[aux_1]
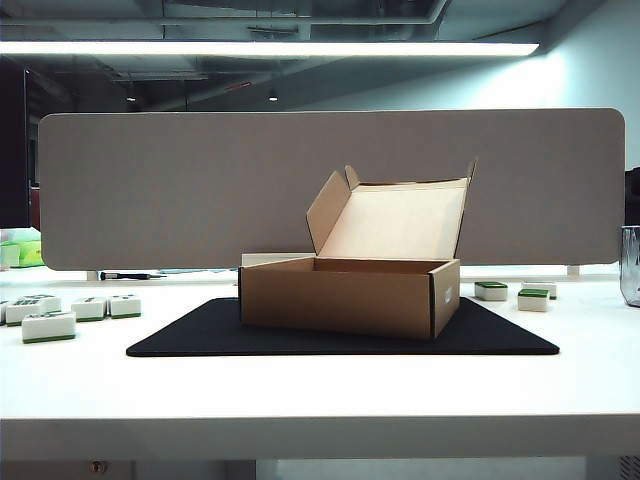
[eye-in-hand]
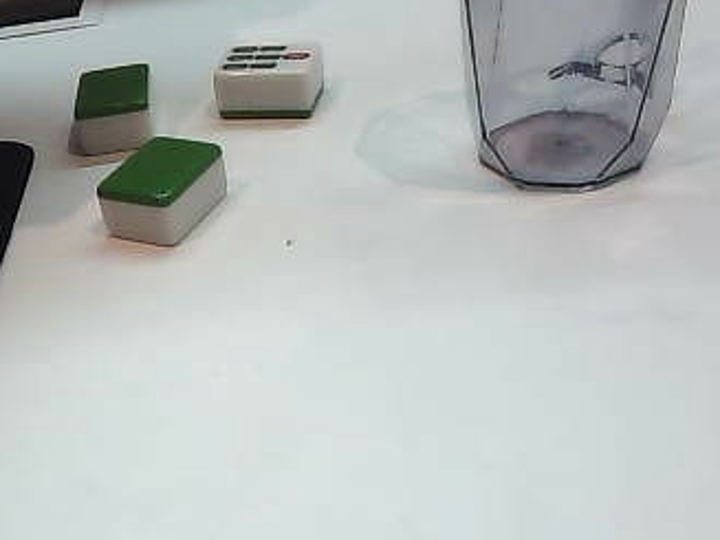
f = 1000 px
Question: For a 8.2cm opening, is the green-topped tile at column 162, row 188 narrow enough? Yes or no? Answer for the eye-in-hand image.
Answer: Yes

